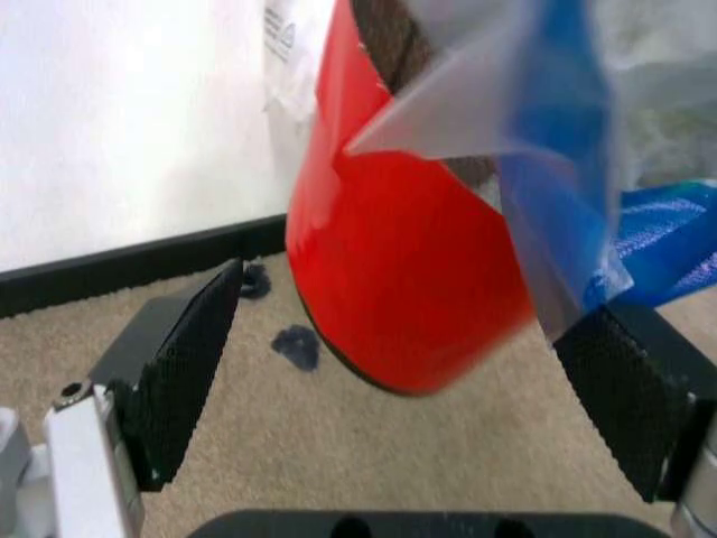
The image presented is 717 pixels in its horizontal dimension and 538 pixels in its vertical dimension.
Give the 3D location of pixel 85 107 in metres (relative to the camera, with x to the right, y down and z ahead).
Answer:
(-0.279, -0.129, 0.369)

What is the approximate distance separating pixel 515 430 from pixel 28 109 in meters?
0.58

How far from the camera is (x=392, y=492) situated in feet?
1.23

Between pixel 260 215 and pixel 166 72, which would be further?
pixel 260 215

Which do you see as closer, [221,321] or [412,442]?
[221,321]

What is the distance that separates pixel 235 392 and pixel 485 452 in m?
0.29

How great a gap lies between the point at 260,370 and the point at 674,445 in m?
0.42

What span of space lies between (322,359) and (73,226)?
1.047ft

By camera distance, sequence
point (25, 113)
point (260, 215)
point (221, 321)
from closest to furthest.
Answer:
1. point (221, 321)
2. point (25, 113)
3. point (260, 215)

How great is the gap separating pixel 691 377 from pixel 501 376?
16.61 inches

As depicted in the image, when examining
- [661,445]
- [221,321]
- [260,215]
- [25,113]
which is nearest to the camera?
[661,445]

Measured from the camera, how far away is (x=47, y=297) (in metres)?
0.45

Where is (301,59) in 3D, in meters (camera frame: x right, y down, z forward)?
(-0.050, -0.146, 0.328)

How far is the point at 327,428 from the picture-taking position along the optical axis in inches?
16.11

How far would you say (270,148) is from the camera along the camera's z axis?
1.537 feet

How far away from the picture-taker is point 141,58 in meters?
0.37

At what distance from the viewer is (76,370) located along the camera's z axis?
418 mm

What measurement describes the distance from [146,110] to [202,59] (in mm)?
74

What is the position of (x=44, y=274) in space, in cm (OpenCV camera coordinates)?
(-37.8, -0.1, 43.5)

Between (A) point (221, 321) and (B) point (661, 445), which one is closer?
(B) point (661, 445)

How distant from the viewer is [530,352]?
491 millimetres

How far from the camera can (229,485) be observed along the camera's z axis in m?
0.36

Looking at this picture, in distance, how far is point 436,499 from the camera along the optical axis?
37.5cm
